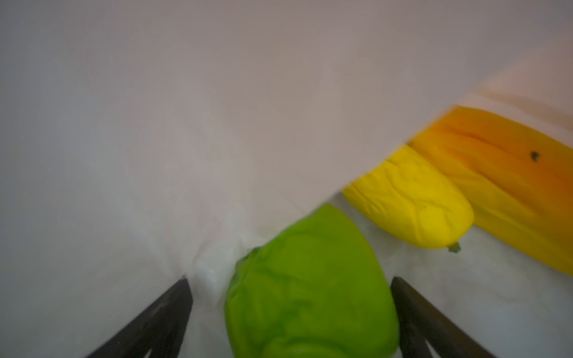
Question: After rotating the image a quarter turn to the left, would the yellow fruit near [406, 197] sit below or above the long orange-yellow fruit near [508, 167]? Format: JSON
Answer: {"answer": "below"}

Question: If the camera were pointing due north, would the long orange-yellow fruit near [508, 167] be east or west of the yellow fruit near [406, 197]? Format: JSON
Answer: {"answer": "east"}

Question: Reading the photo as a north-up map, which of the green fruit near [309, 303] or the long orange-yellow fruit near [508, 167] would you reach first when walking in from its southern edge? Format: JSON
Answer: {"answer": "the green fruit"}

